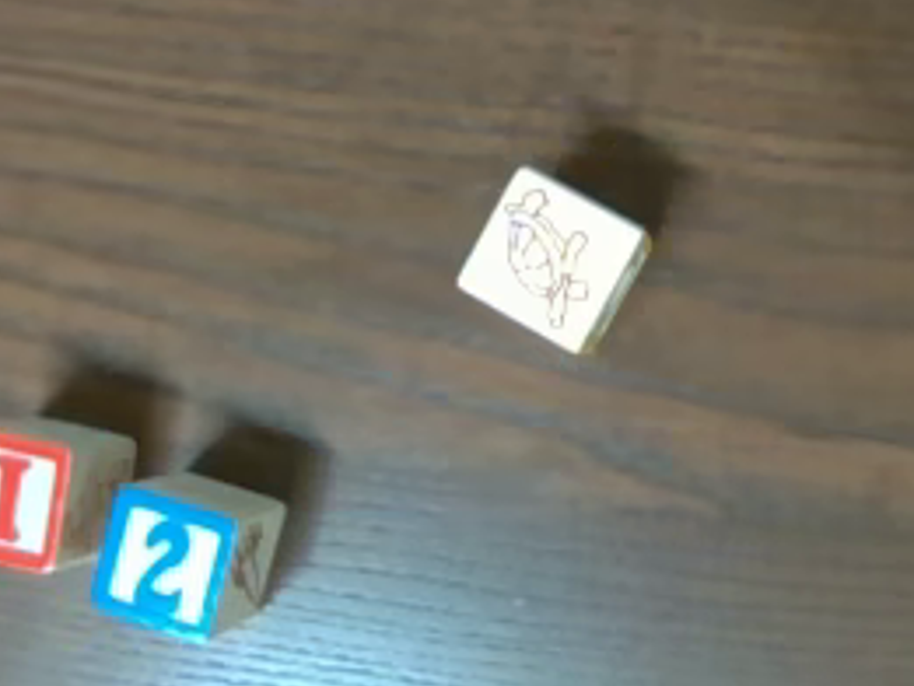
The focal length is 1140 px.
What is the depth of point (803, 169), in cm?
26.0
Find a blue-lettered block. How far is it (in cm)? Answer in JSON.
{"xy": [190, 544], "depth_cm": 25.3}
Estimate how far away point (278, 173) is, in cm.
28.0
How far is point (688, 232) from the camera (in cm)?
26.4
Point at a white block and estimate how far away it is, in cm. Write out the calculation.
Pixel: (555, 260)
Edge pixels: (487, 223), (622, 298)
Size in pixels = √((622 - 487)² + (298 - 223)²) = 154 px
Real size ≈ 3.3 cm
Distance from the camera = focal length × real size / size in pixels = 1140 × 3.3 / 154 = 24.4 cm
